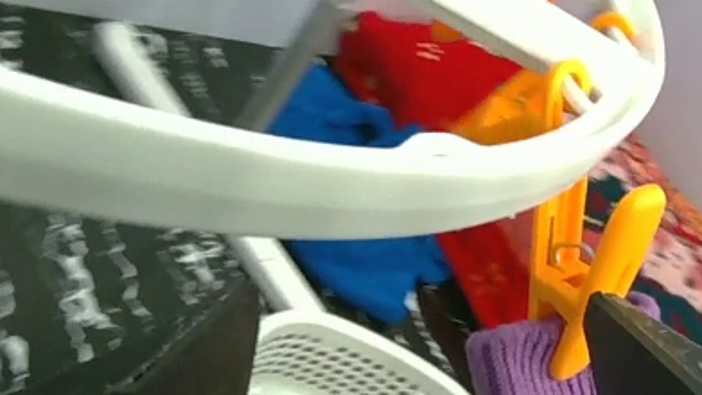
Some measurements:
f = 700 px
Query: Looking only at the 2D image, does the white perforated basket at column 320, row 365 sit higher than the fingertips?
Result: no
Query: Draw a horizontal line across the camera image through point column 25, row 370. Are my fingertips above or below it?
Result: above
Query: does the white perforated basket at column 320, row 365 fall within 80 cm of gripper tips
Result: yes
